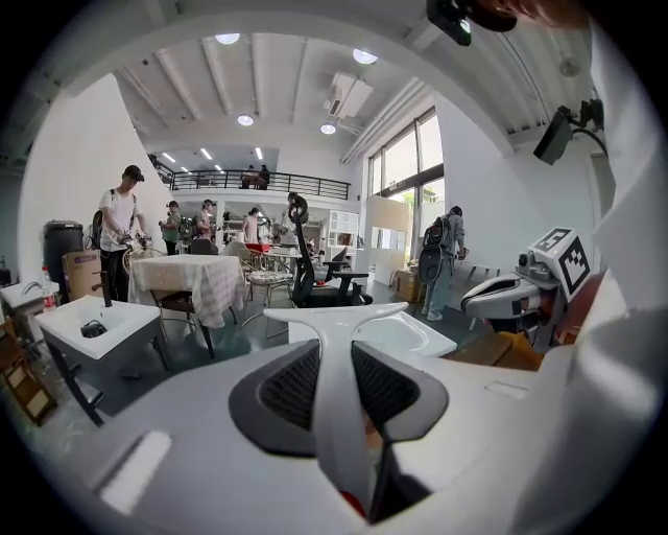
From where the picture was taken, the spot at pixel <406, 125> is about 3483 millimetres away.
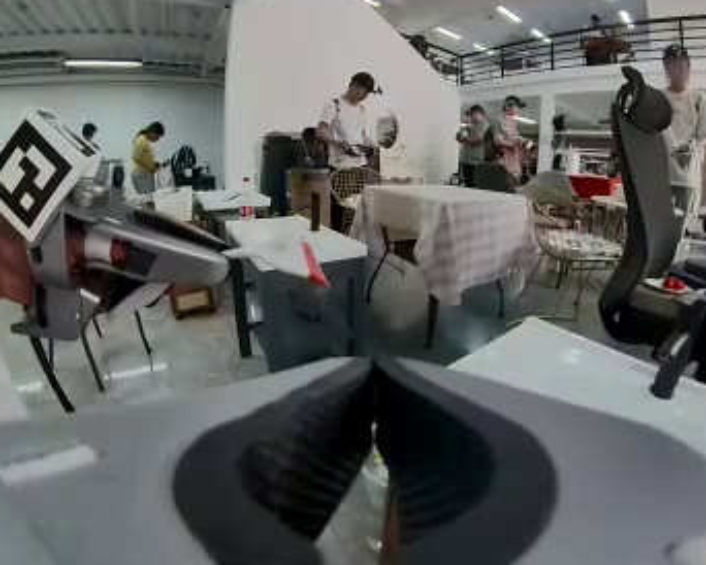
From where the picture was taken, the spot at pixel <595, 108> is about 4660 millimetres away.
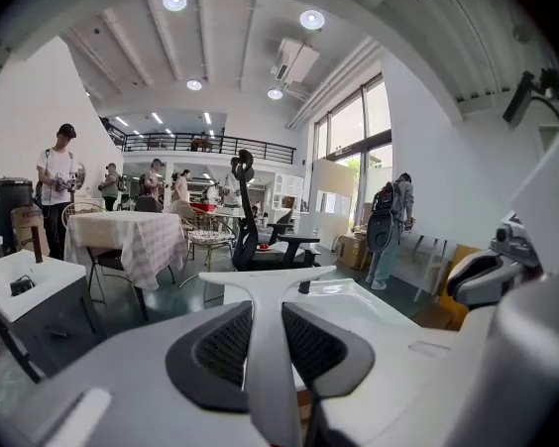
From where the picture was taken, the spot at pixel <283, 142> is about 6269 millimetres away.
